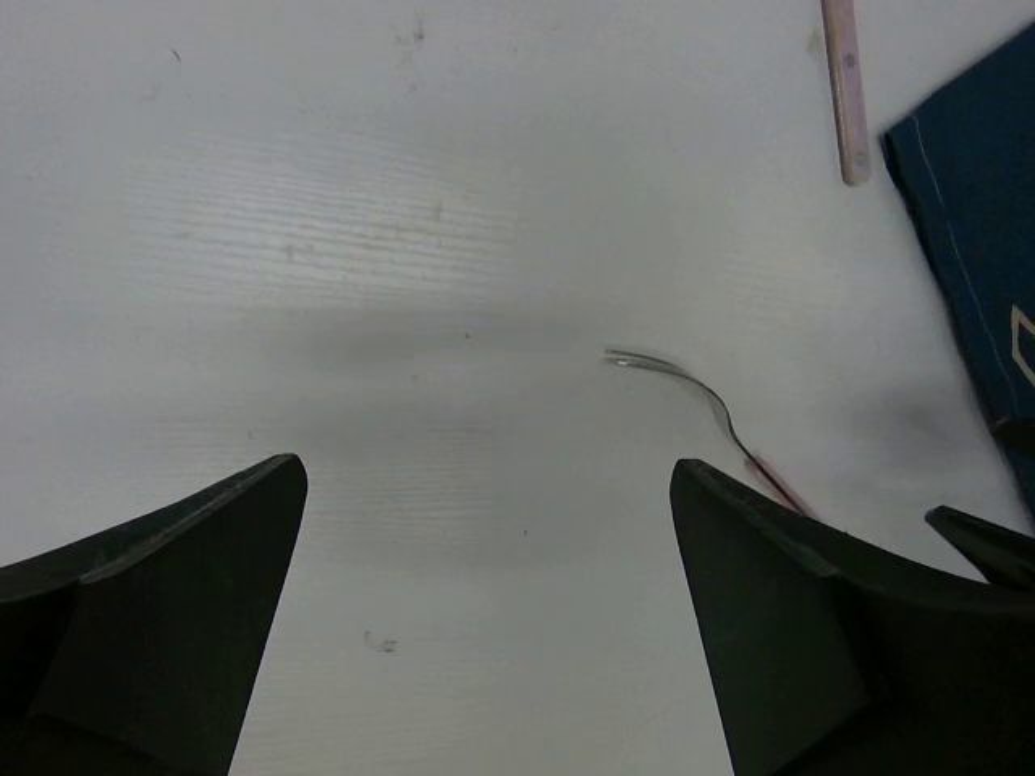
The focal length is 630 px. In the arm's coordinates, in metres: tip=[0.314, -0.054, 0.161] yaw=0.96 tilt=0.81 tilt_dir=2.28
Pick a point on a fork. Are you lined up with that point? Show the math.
Fork: pixel (715, 398)
Going straight down, the gripper lands at: (419, 403)
Offset right in the picture: about 0.147 m
Offset up in the picture: about -0.001 m
Picture right, in the arm's axes = (cos(yaw), sin(yaw)) = (cos(0.96), sin(0.96)) = (0.574, 0.819)
Picture up, in the arm's axes = (-sin(yaw), cos(yaw)) = (-0.819, 0.574)
Move = offset right * picture right + offset up * picture up = 0.147 * (0.574, 0.819) + (-0.001) * (-0.819, 0.574) = (0.085, 0.120) m
Goal = tip + move = (0.314, -0.054) + (0.085, 0.120) = (0.399, 0.066) m
Distance to move = sqrt(0.085^2 + 0.120^2) = 0.147 m
Lined up (within 0.02 m)? 0.147 >= 0.02, so no
